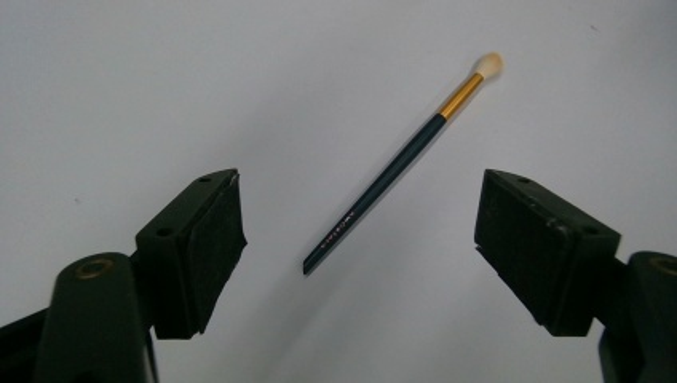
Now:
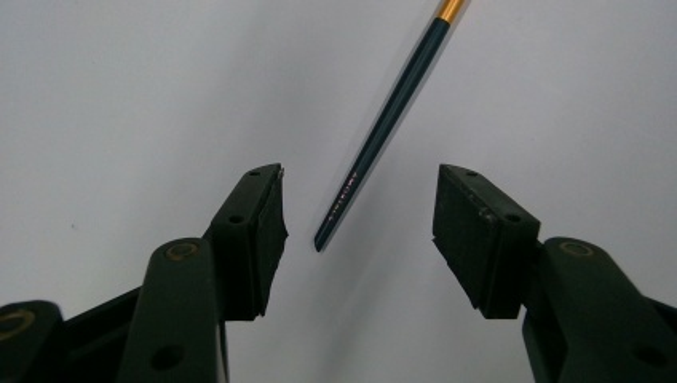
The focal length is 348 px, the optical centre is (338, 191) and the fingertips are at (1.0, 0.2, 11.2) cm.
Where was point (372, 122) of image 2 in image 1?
[372, 179]
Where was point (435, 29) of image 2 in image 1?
[435, 121]
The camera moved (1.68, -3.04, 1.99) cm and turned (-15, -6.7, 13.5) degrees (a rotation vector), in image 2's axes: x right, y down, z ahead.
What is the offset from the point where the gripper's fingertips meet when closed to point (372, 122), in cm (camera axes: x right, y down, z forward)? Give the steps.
In image 1: (372, 179)
Lens distortion: small
With the camera's turn undone = (372, 179) rotated by (15, 6.7, -13.5) degrees = (401, 71)
Shift in y = 71 - 122 = -51 px
Pixels from centre = 71 - 191 = -120 px
Depth = (focal length × move down - pixels from centre × move ahead) / shift = (348 × (-3.04) - (-120) × 1.99) / (-51) = (-1057.92 - (-238.8)) / (-51) = -819.12 / (-51) = 16.1 cm
Right of the camera = (x - centre x) × depth / focal length = (372 - 338) × 16.1 / 348 = 1.6 cm
Down from the camera = (y - centre y) × depth / focal length = (122 - 191) × 16.1 / 348 = -3.2 cm
From the fingertips = (right, down, depth) - fingertips = (1.6, -3.2, 16.1) - (1.0, 0.2, 11.2) = (0.6, -3.4, 4.9) cm
Would closing now pinch that exact spot? no
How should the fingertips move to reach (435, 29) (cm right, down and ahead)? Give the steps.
In image 1: (435, 121)
Lens distortion: small
With the camera's turn undone = (435, 121) rotated by (15, 6.7, -13.5) degrees = (459, -16)
Shift in y = -16 - 29 = -45 px
Pixels from centre = -16 - 191 = -207 px
Depth = (focal length × move down - pixels from centre × move ahead) / shift = (348 × (-3.04) - (-207) × 1.99) / (-45) = (-1057.92 - (-411.93)) / (-45) = -645.99 / (-45) = 14.4 cm
Right of the camera = (x - centre x) × depth / focal length = (435 - 338) × 14.4 / 348 = 4.0 cm
Down from the camera = (y - centre y) × depth / focal length = (29 - 191) × 14.4 / 348 = -6.7 cm
From the fingertips = (right, down, depth) - fingertips = (4.0, -6.7, 14.4) - (1.0, 0.2, 11.2) = (3.0, -6.9, 3.2) cm
Would closing now pinch that exact spot? no
